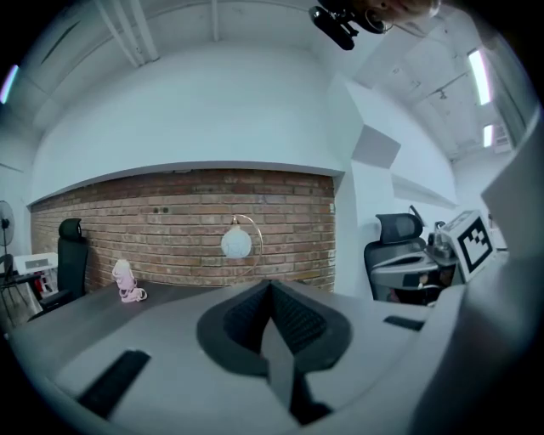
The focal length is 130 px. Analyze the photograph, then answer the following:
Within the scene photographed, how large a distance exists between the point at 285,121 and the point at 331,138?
0.31 metres

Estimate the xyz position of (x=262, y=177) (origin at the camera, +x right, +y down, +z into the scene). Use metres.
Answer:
(-0.052, -0.231, 0.739)

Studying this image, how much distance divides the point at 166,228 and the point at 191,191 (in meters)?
0.27

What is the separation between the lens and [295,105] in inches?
26.11

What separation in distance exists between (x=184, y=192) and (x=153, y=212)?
235mm

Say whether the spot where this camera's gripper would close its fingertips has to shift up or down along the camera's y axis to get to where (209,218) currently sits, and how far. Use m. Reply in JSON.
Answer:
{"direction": "up", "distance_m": 0.043}

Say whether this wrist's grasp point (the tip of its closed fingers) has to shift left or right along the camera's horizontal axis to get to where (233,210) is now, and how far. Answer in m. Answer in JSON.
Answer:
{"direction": "left", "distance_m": 0.218}

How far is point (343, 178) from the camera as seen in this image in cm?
71.7

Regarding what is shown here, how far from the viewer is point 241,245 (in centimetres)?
50.9

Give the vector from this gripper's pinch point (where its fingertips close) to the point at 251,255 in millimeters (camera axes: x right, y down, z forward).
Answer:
(-120, 163, 590)

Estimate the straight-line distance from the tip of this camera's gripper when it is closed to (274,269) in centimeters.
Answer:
66.0

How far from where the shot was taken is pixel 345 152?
2.189ft

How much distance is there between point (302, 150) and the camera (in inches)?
25.40

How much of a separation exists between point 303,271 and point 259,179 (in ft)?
2.04

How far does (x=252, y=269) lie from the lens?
2.274 ft

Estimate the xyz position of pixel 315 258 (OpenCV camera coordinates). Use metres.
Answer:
(0.284, 0.266, 0.769)

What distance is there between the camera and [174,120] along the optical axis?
524 millimetres

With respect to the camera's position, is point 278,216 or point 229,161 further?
point 278,216

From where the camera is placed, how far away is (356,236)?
627 mm

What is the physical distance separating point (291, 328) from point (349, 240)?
75.2 cm

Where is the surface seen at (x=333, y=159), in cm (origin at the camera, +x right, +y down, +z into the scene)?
(37.3, -34.5, 68.4)

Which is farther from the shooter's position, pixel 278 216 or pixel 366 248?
pixel 278 216

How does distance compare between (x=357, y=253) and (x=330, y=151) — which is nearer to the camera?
(x=357, y=253)

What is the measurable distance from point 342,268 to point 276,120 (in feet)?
3.24

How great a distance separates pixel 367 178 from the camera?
2.148 ft
